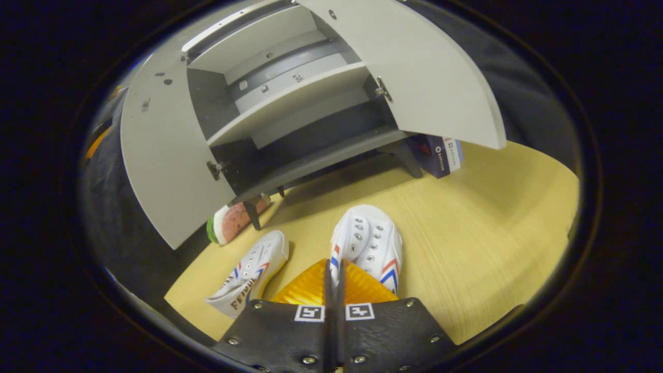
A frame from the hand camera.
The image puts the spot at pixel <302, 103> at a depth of 42.2 cm.
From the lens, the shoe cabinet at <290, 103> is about 36.8 cm away.
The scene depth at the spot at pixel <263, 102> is 29.4 cm.
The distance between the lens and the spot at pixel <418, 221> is 23.9 cm.
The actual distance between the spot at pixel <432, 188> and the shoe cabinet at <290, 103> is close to 41.0 cm.
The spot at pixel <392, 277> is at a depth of 12.6 cm.
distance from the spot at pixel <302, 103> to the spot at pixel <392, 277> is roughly 50.2 cm
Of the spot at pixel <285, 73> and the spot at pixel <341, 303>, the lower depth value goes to the spot at pixel <341, 303>.
